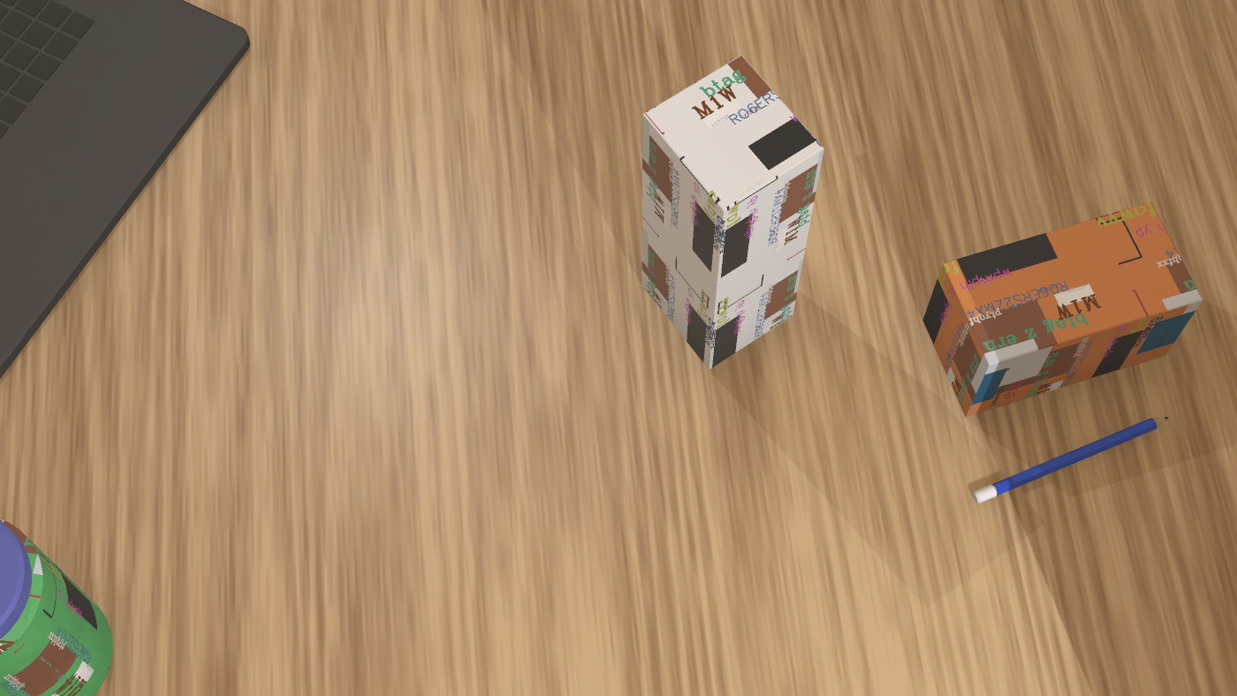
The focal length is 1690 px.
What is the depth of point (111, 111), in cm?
110.3
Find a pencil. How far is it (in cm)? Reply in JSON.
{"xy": [1066, 459], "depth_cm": 99.8}
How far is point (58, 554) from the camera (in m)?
0.987
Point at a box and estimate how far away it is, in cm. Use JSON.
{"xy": [1059, 308], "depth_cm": 96.2}
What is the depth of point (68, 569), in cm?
98.3
